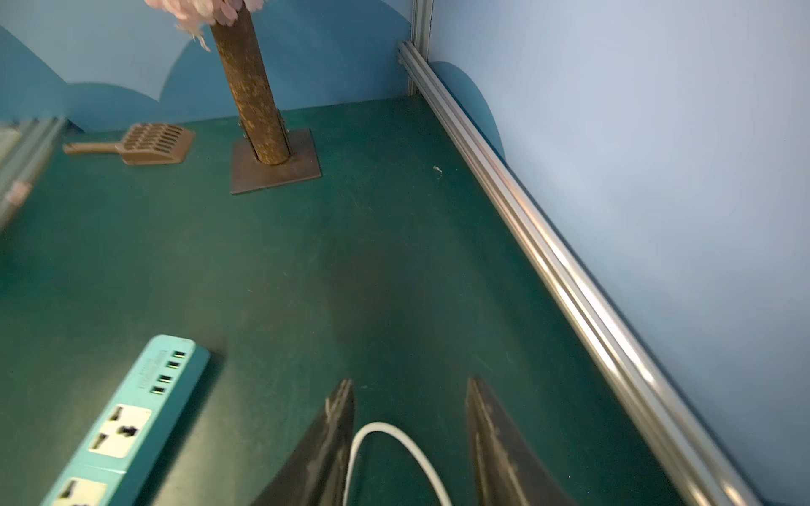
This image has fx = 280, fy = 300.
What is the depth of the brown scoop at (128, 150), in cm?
52.9
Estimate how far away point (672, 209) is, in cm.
25.7
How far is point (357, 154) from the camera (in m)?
0.567
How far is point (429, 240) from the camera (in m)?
0.446
